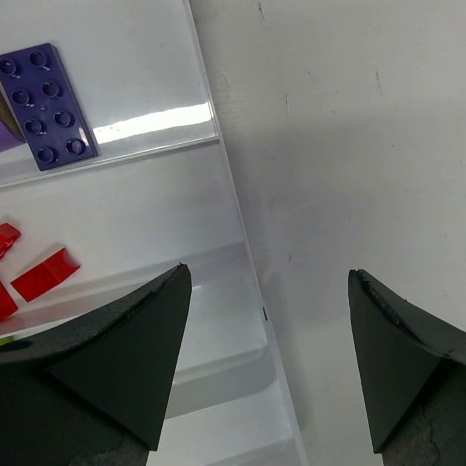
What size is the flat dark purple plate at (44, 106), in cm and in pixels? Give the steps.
Actual size ≈ 6.5 cm
Edge pixels: (21, 49), (69, 164)
Apparent size = √((69 - 21)² + (164 - 49)²) = 125 px
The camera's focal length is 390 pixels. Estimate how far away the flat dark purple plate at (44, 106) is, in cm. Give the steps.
Depth = focal length · actual size / apparent size = 390 · 6.5 / 125 = 20.3 cm
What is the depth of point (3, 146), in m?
0.22
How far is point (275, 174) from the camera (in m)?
0.26
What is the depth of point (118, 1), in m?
0.22
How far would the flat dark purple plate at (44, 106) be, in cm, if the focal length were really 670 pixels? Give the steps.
Depth = focal length · actual size / apparent size = 670 · 6.5 / 125 = 34.8 cm
